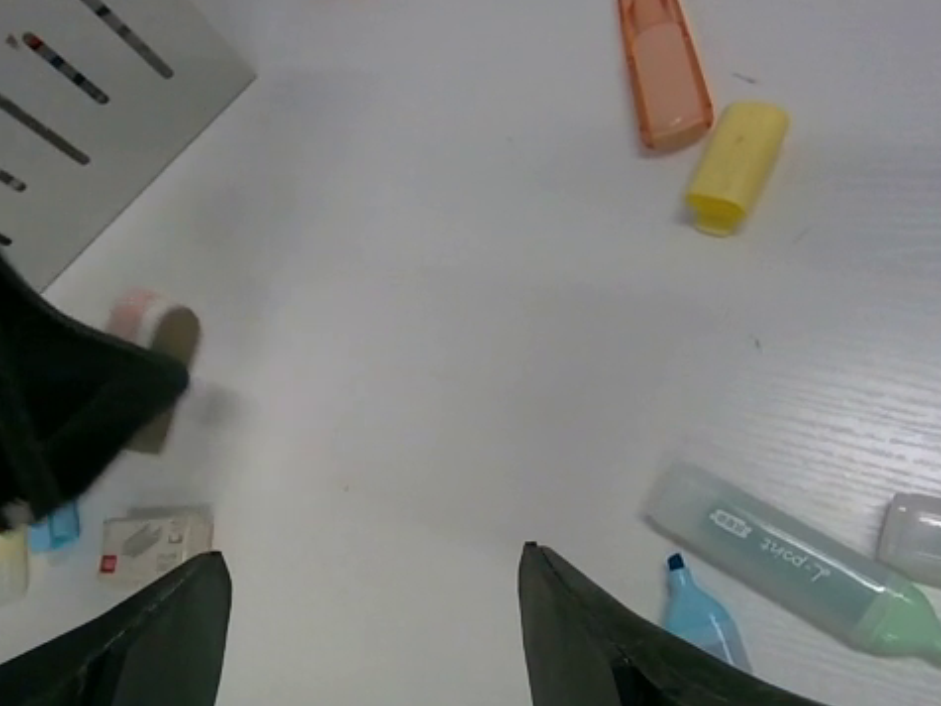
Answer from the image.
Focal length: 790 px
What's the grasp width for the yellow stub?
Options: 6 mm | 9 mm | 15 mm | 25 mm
25 mm
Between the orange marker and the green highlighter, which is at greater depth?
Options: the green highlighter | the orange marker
the orange marker
